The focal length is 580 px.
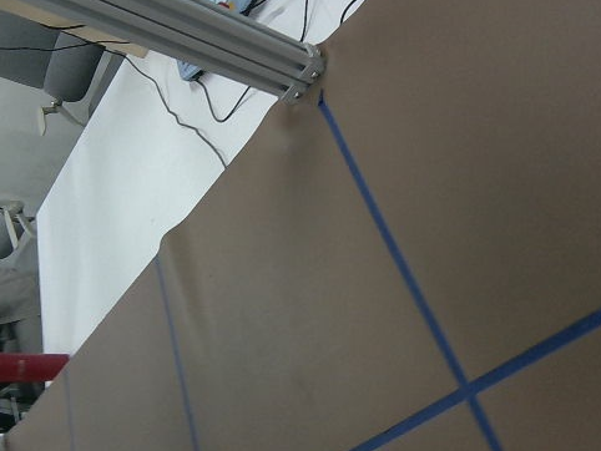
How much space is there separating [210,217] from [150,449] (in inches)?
13.66

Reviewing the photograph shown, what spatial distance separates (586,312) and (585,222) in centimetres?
6.3

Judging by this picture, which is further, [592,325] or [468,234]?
[468,234]

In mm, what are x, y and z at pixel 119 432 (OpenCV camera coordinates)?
(-286, 327, 908)

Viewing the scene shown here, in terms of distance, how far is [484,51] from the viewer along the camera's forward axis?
0.499 meters

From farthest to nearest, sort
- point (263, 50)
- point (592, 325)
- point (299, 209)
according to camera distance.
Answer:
point (299, 209) → point (263, 50) → point (592, 325)

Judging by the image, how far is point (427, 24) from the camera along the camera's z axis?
0.550 meters

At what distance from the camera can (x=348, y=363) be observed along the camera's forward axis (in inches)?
22.26

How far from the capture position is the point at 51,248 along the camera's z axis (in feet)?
5.219

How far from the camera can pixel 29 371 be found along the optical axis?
130.3cm

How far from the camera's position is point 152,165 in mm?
1188

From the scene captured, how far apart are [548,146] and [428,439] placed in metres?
0.255

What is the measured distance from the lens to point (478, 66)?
501 mm

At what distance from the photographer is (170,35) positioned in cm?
54.7

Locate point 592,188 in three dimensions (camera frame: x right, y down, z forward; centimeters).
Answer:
(20.6, -2.6, 41.8)

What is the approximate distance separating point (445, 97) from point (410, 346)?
22.4 centimetres

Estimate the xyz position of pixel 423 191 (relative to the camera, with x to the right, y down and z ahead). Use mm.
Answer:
(111, -31, 527)

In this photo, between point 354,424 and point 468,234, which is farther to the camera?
point 354,424

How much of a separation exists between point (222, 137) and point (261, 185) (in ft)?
1.033

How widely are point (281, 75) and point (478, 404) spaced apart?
15.18 inches

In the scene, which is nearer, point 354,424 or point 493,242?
point 493,242

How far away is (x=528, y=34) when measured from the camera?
0.470 m

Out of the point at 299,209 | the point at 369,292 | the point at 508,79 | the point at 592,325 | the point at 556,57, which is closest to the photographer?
the point at 592,325
